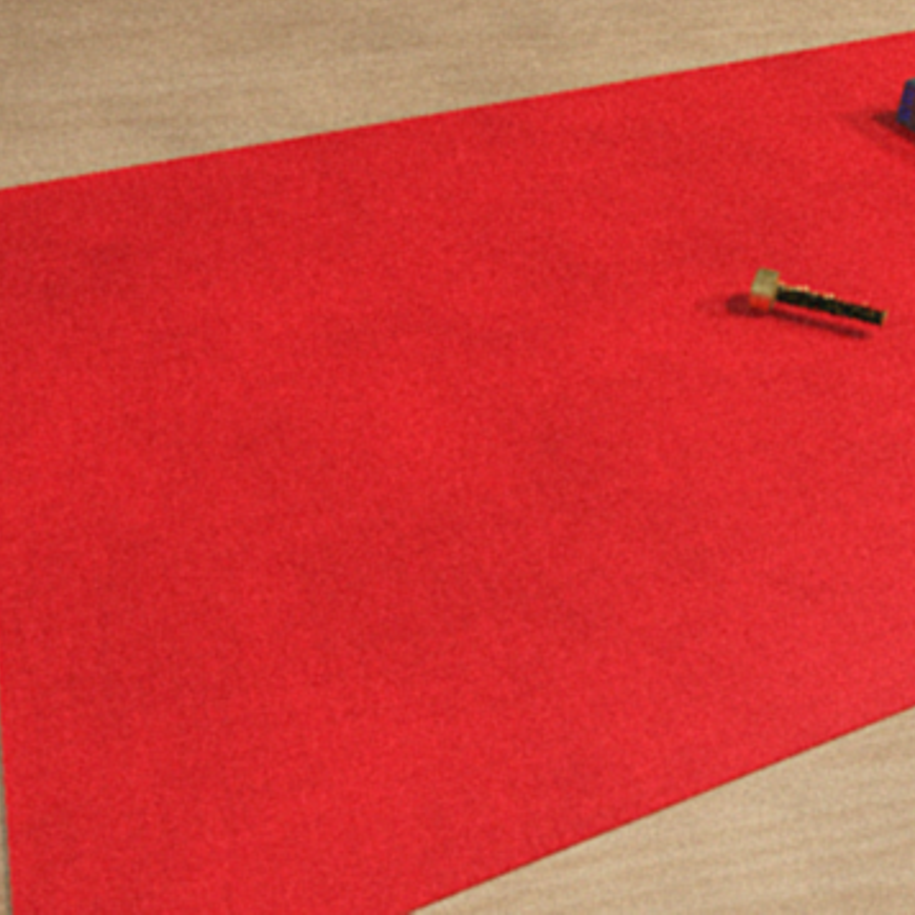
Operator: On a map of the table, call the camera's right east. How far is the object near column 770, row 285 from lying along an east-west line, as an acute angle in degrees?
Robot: 26°
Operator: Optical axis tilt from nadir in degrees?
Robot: 46°
